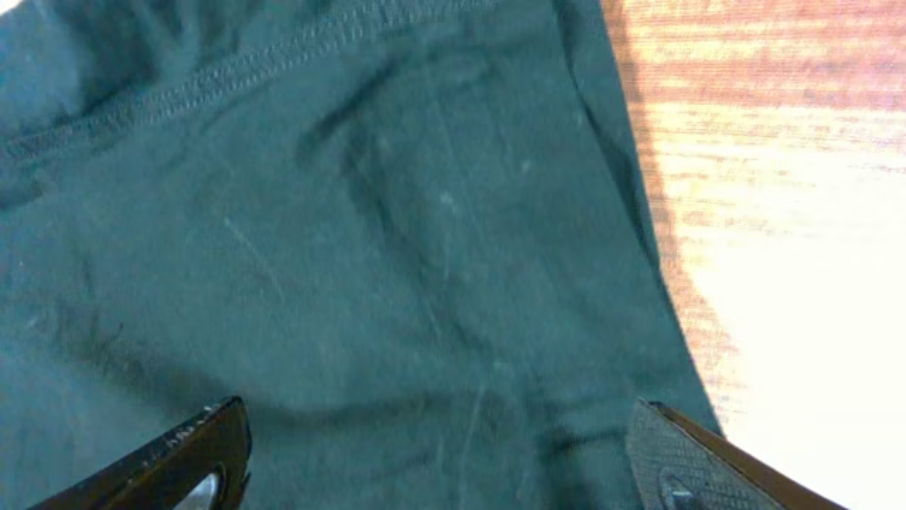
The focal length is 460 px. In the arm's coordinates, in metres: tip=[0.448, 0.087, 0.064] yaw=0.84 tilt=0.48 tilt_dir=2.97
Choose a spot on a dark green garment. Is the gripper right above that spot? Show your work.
Dark green garment: at (326, 224)
Going straight down, the gripper lands at: (504, 345)
Gap right in the image ~ -0.075 m
Gap up in the image ~ 0.044 m
Image right, in the arm's axes = (cos(yaw), sin(yaw)) = (cos(0.84), sin(0.84)) = (0.667, 0.745)
Image up, in the arm's axes = (-sin(yaw), cos(yaw)) = (-0.745, 0.667)
Move = gap right * image right + gap up * image up = -0.075 * (0.667, 0.745) + 0.044 * (-0.745, 0.667) = (-0.083, -0.027) m
New position = tip + move = (0.448, 0.087) + (-0.083, -0.027) = (0.365, 0.060) m
Distance to move = sqrt((-0.083)**2 + (-0.027)**2) = 0.087 m
Lined up (within 0.02 m)? 0.087 >= 0.02, so no
